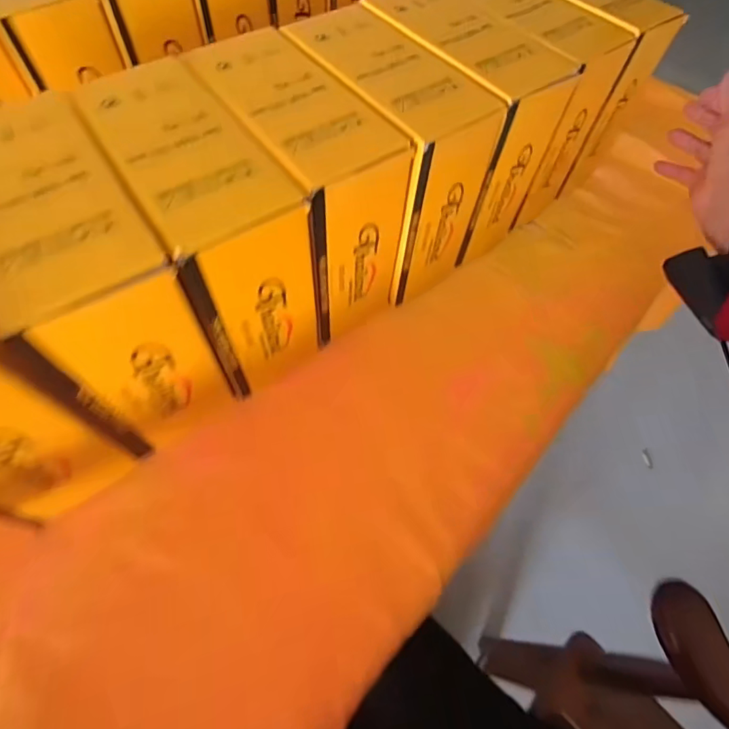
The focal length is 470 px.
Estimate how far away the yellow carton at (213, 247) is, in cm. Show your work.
Edge pixels: (145, 65), (303, 357)
Actual span ≈ 25.3 cm
Span in pixels = √((303 - 145)² + (357 - 65)²) = 332 px
Distance = focal length · actual span / span in pixels = 470 · 25.3 / 332 = 35.8 cm
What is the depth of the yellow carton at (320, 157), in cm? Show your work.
Edge pixels: (250, 32), (386, 308)
Actual span ≈ 25.7 cm
Span in pixels = √((386 - 250)² + (308 - 32)²) = 308 px
Distance = focal length · actual span / span in pixels = 470 · 25.7 / 308 = 39.2 cm
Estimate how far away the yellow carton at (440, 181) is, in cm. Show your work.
Edge pixels: (333, 11), (442, 279)
Actual span ≈ 26.2 cm
Span in pixels = √((442 - 333)² + (279 - 11)²) = 289 px
Distance = focal length · actual span / span in pixels = 470 · 26.2 / 289 = 42.6 cm
